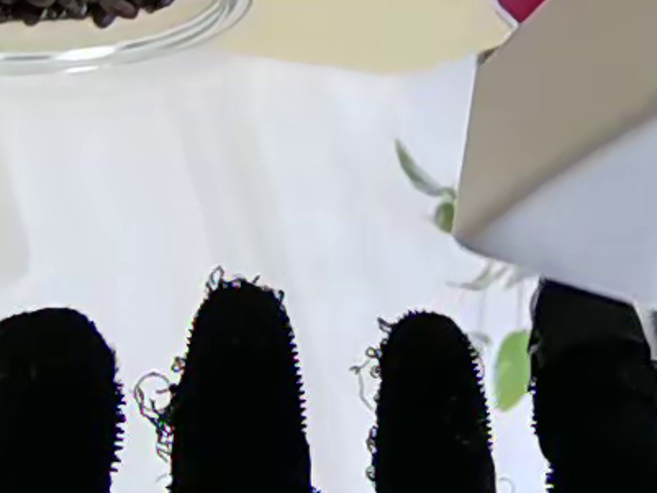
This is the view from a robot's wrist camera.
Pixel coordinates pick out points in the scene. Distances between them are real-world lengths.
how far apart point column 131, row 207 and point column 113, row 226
~24 mm

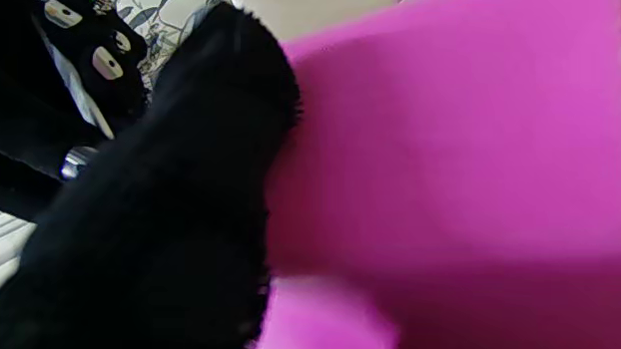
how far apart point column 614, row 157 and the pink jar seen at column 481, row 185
~18 mm

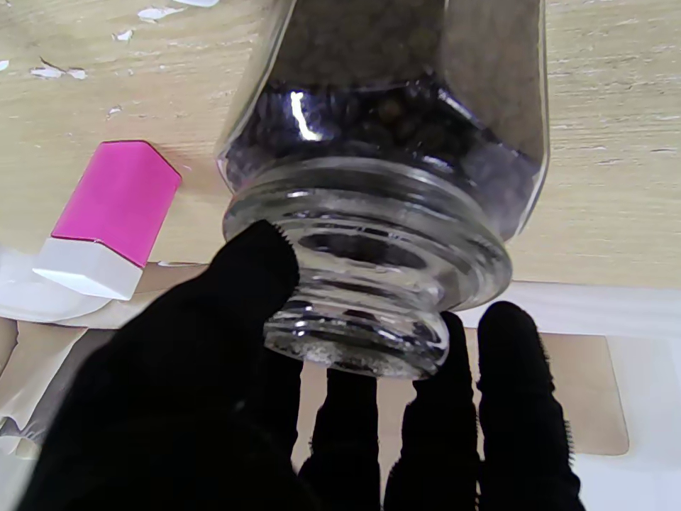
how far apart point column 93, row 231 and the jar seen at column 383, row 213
~294 mm

